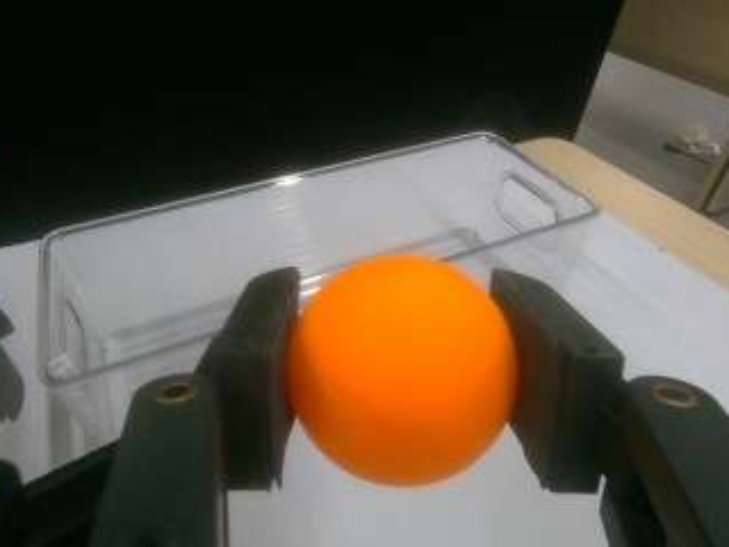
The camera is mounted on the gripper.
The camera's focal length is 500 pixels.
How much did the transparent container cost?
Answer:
Can't tell from the photo.
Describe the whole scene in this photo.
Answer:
A dark two-fingered gripper holds a smooth orange ball in front of a clear, empty rectangular bin with handle cutouts. The bin sits on a white surface with a light wood edge visible to the right. Behind it is a black backdrop, with part of a floor showing in the upper right.
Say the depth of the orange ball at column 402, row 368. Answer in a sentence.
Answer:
The range from the camera to the orange ball at column 402, row 368 is 0.070 m.
